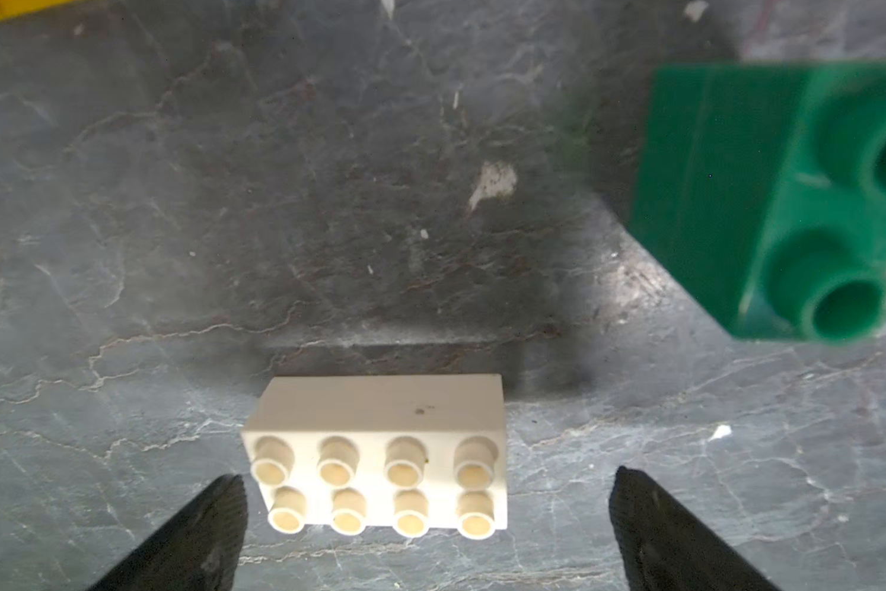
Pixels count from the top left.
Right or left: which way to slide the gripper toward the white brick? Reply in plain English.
Pretty sure it's left.
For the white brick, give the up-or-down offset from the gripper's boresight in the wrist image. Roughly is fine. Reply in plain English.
1 cm up in the tool frame.
